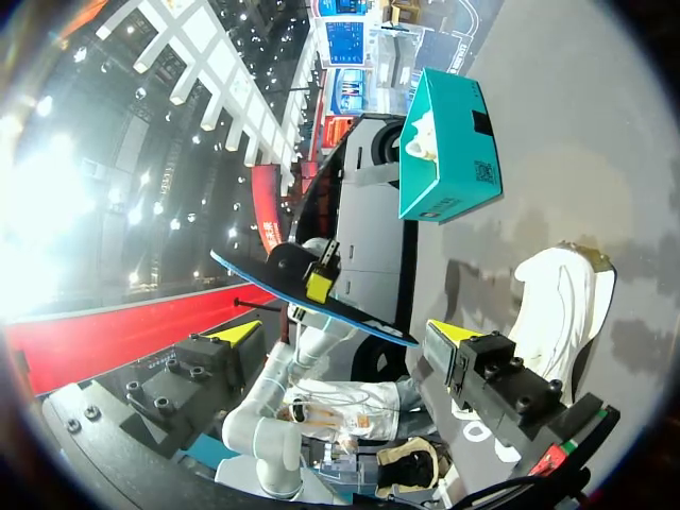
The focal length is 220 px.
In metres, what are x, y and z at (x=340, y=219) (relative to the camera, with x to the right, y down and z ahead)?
(-0.050, -0.300, 2.676)

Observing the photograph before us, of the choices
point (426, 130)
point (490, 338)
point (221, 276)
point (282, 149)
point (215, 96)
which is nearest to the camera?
point (490, 338)

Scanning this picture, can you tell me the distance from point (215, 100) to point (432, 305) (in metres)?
6.84

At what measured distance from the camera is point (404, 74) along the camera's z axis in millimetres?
4065

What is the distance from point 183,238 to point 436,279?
19.514 feet

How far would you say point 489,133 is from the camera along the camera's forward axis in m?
0.35

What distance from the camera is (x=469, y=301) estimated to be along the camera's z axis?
0.46 meters

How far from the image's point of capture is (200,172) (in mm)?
4879

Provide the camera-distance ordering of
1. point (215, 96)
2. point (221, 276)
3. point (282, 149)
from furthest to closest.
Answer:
point (282, 149)
point (221, 276)
point (215, 96)

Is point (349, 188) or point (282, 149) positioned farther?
point (282, 149)

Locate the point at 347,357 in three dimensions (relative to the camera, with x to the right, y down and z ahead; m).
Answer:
(0.040, 1.368, 2.487)

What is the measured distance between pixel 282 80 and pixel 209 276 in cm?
697.2

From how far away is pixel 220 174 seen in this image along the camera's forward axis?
5550mm

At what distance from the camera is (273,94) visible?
631.3cm

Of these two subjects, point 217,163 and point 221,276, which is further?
point 221,276

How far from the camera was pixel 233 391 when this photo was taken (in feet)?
0.23

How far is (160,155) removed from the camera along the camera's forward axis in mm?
3639

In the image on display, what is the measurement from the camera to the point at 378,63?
14.472 ft

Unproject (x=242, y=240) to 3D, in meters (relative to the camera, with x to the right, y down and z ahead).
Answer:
(-3.217, -0.124, 6.619)

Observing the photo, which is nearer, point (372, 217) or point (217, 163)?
point (372, 217)

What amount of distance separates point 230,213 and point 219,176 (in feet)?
3.80

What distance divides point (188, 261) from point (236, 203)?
2362mm

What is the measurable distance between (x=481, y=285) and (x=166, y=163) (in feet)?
19.74
